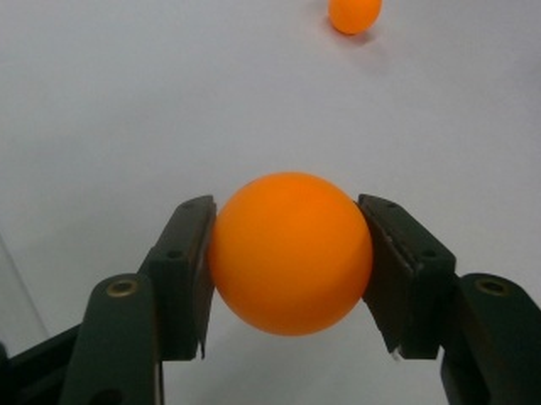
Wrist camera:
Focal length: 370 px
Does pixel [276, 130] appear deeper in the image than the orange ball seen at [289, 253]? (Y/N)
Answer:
Y.
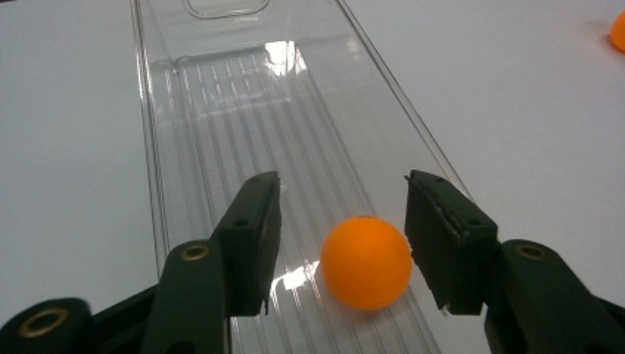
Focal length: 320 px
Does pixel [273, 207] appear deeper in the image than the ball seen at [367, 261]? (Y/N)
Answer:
N.
